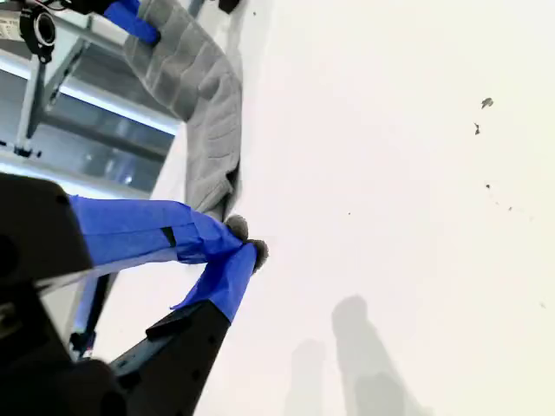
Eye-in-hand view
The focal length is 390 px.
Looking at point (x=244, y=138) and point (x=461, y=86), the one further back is point (x=244, y=138).
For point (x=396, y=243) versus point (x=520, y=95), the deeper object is point (x=396, y=243).
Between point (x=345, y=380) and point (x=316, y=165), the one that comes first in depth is point (x=345, y=380).
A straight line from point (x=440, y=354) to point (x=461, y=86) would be 8.7 cm long.
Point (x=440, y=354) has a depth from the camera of 11.3 cm.
